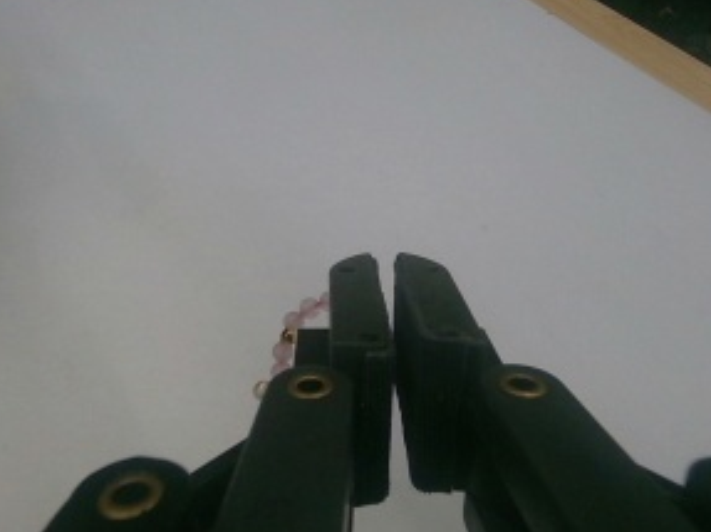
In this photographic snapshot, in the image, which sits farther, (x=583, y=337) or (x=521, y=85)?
(x=521, y=85)

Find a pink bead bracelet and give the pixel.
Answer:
(296,327)

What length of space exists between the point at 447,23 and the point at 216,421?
35.3cm

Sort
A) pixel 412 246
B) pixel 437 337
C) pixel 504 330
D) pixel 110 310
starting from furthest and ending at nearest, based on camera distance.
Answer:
pixel 412 246 → pixel 504 330 → pixel 110 310 → pixel 437 337

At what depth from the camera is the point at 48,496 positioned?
0.180 meters

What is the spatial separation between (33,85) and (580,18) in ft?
1.432

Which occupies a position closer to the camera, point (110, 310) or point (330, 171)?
point (110, 310)

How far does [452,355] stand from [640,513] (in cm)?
2.5

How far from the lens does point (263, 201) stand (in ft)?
0.920

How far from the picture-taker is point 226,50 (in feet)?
1.190

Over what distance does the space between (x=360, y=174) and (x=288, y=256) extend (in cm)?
7.2

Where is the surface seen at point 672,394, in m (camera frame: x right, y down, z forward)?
(0.137, 0.056, 0.240)

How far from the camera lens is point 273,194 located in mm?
285

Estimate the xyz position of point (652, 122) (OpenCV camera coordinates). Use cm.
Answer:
(19.7, -9.5, 36.6)

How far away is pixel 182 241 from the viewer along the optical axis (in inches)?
10.12

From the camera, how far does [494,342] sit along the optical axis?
9.62 inches

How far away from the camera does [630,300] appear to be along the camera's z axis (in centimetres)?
26.9

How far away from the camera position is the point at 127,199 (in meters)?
0.269
